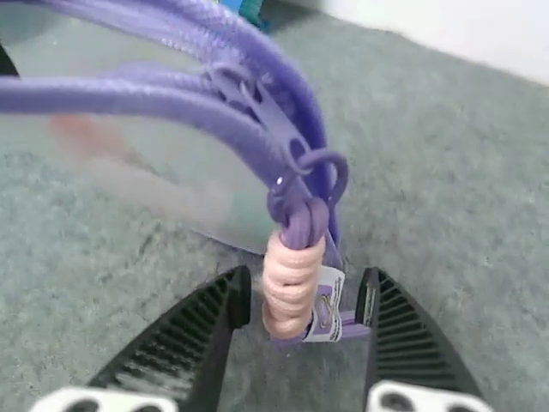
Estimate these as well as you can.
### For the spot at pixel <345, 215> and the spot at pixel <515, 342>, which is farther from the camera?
spot at pixel <345, 215>

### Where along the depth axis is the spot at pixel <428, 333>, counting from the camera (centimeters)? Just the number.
9.5

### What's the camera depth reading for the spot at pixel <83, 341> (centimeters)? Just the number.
23.8

